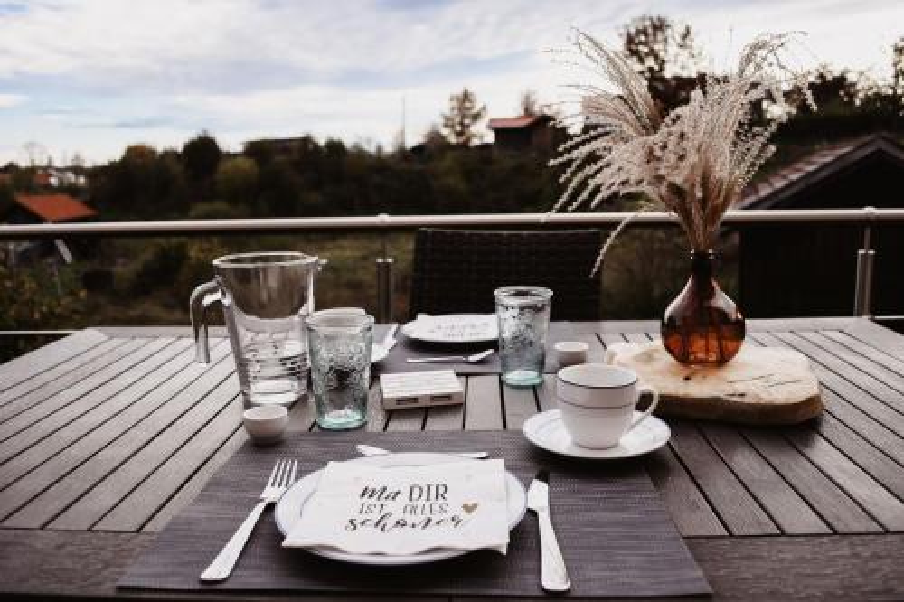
the depth at the clear glass tumbler @ column 340, row 367?
Answer:
128 cm.
What's the 3D distance the point at column 259, row 384 to the glass pitcher @ column 261, row 320?
Answer:
10 cm.
depth of the glass pitcher
Answer:
136 cm.
Camera-to-silver fork @ column 250, row 521 range?
Answer:
103 cm.
